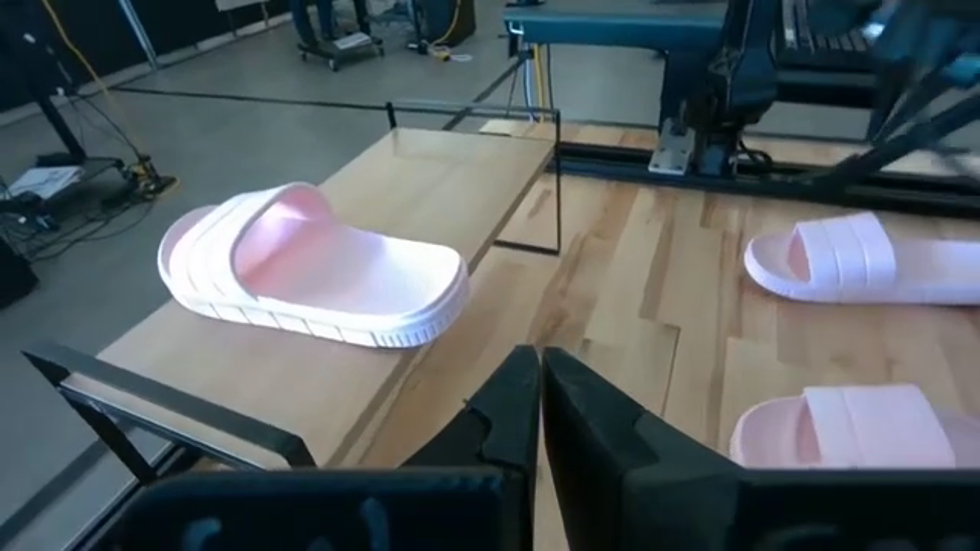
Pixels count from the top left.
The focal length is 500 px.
Question: The gripper should point straight at the strap at (876, 423). How far must it move in each in-plane direction, in cm? Leave out the unit. Count left and down as positive.
Answer: (-25.5, 15.5)

Question: Where does the pink slide at (267, 265) sit laterally compared with the fingertips, in cm? Leave out the unit. Use signs: + is left.
Answer: 16.7

Question: If the gripper moves 30 cm in the direction it points, is it still short of the pink slide at (267, 265), or not? Reply YES or NO.
Answer: NO.

Question: how far is the strap at (876, 423) in front of gripper along the direction its pointing
Measure in cm. Leave out the unit.
Answer: 19.2

